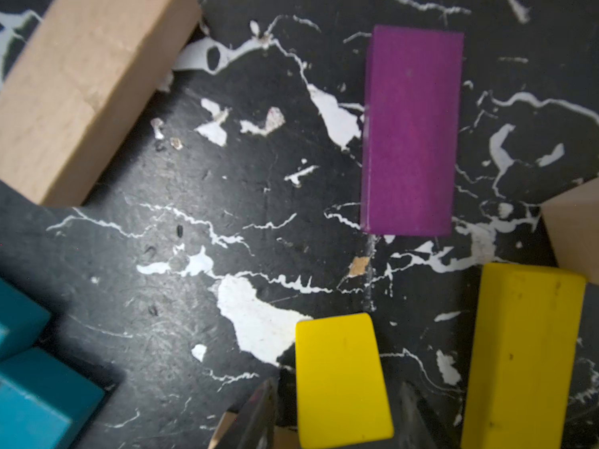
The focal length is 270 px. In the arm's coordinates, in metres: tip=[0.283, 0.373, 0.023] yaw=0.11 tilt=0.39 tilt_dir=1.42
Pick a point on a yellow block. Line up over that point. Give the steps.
Yellow block: at (342, 361)
Spot straight below the gripper: (339, 395)
Error right in the picture ≈ 0.000 m
Error up in the picture ≈ 0.015 m
Picture right, in the arm's axes = (cos(yaw), sin(yaw)) = (cos(0.11), sin(0.11)) = (0.994, 0.110)
Picture up, in the arm's axes = (-sin(yaw), cos(yaw)) = (-0.110, 0.994)
Move = error right × picture right + error up × picture up = 0.000 × (0.994, 0.110) + 0.015 × (-0.110, 0.994) = (-0.002, 0.015) m
Target = tip + move = (0.283, 0.373) + (-0.002, 0.015) = (0.281, 0.388) m
Length of the move = √((-0.002)² + 0.015²) = 0.015 m
Lined up before moving (within 0.02 m)? 0.015 < 0.02, so yes
